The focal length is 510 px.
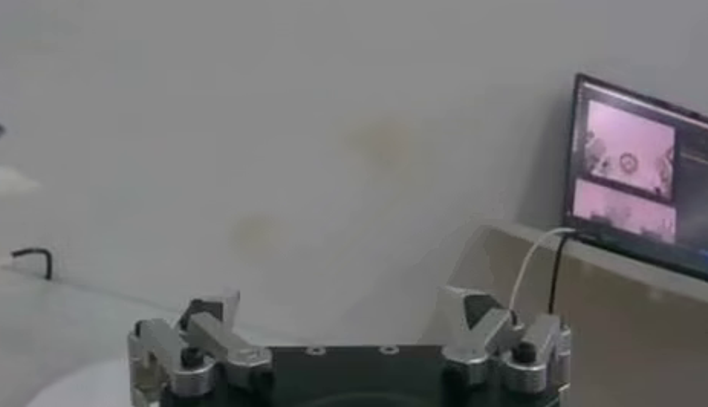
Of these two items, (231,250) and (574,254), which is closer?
(574,254)

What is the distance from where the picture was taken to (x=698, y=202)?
33.03 inches

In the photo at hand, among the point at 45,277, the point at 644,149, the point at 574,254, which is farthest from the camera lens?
the point at 644,149

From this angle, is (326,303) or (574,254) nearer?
(574,254)

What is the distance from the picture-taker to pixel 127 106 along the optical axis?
2.311 ft

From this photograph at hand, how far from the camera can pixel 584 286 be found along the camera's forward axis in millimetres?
611

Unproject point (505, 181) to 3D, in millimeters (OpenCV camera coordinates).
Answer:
(243, -37, 838)

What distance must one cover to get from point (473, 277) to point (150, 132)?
553mm

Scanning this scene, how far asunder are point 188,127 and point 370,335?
0.431m

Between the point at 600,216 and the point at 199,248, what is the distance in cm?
59.6

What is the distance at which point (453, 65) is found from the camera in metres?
0.798

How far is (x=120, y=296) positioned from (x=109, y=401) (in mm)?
308

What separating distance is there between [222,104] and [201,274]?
0.256 meters

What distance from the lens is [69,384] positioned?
0.438 metres

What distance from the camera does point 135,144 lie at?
2.341 ft

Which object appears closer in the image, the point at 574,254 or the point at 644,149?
the point at 574,254

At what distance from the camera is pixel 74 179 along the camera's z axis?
2.305ft

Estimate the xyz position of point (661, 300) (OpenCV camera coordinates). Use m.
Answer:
(0.350, 0.110, 0.608)

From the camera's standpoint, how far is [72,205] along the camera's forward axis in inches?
27.82

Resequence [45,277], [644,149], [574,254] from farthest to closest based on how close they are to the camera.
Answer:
1. [644,149]
2. [45,277]
3. [574,254]

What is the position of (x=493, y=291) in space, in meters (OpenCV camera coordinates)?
(0.225, 0.143, 0.852)

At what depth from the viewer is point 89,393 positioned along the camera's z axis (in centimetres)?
44.1

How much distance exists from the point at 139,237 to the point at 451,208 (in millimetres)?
483
